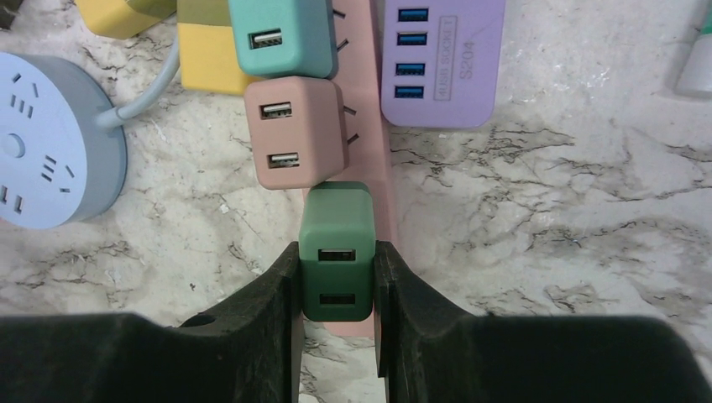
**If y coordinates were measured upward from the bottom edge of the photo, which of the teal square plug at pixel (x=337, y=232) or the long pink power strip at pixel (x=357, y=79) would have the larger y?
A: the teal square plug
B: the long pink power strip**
B

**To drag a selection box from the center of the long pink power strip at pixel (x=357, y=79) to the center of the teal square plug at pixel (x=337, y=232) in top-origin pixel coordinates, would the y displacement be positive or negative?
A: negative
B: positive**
B

